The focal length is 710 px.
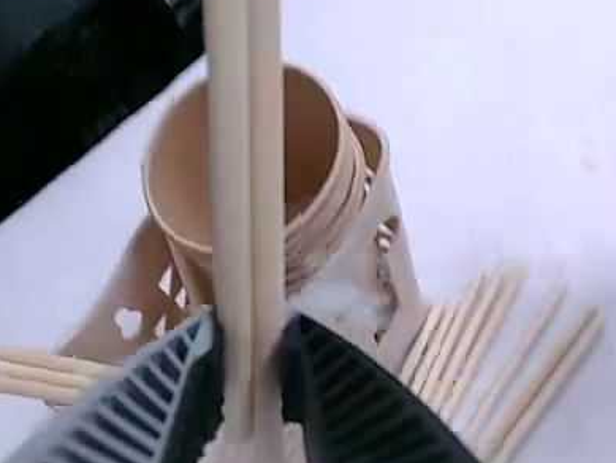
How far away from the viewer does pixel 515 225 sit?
1.340 ft

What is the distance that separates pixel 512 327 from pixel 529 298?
0.019m

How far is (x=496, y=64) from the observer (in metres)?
0.463

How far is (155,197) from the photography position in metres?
0.267

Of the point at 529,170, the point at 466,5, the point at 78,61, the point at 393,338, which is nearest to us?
the point at 393,338

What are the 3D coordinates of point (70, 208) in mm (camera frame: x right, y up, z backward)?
(-170, 16, -506)

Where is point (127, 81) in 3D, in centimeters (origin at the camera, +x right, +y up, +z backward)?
(-20.3, 16.8, -79.2)

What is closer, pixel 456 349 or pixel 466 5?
pixel 456 349

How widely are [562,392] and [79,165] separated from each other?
1.177 ft

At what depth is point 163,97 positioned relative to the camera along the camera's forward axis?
1.751 ft

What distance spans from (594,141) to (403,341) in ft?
0.539

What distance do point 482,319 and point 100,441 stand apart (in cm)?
31.6

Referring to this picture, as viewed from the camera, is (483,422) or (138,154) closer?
(483,422)

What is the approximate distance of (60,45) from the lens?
0.701m

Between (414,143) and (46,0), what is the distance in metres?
0.403

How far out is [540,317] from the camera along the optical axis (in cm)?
37.8

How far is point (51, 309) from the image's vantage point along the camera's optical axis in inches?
18.42

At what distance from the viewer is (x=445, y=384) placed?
375 millimetres

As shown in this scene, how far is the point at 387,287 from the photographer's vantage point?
1.064 feet

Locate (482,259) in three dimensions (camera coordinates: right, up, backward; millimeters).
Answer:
(97, -15, -405)

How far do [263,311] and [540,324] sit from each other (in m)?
0.278

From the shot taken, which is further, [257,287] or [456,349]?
[456,349]

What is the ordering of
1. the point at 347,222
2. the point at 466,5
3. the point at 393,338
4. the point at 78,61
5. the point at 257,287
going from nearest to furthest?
the point at 257,287 < the point at 347,222 < the point at 393,338 < the point at 466,5 < the point at 78,61
